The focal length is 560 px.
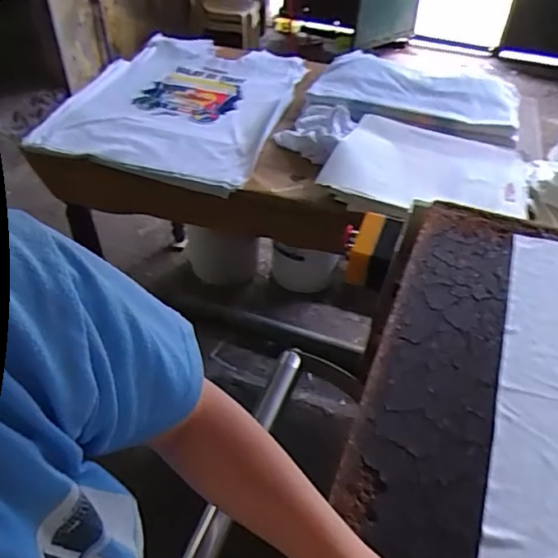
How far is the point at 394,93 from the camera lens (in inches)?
63.28

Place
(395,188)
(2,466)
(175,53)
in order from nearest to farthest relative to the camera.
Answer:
(2,466), (395,188), (175,53)

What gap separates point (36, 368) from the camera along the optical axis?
0.713 feet

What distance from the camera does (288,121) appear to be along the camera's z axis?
1.536 metres

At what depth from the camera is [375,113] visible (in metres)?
1.481

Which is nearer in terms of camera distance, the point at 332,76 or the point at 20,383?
the point at 20,383

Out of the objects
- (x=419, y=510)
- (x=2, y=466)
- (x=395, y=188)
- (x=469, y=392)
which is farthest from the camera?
(x=395, y=188)

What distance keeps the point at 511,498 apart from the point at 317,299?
5.230 feet

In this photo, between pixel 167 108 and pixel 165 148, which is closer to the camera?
pixel 165 148

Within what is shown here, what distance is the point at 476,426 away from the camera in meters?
0.600

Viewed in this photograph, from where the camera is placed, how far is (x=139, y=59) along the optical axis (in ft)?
6.042

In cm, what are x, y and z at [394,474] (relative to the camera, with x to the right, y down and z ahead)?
(11.5, 19.5, 55.8)

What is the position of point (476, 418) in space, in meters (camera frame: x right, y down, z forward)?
(0.214, 0.151, 0.607)

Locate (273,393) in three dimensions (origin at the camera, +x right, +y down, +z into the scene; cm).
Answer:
(-0.6, 13.4, 65.2)

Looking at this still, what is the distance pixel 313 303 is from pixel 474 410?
4.939 ft

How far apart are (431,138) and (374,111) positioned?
0.169m

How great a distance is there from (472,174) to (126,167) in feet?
2.661

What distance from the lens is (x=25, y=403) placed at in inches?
8.44

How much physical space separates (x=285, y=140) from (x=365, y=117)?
0.231 metres

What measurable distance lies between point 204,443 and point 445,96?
4.749 ft

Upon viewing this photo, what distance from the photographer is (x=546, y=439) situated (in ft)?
1.944

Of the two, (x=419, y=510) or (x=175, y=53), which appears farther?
(x=175, y=53)

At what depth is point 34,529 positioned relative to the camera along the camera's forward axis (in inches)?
9.26
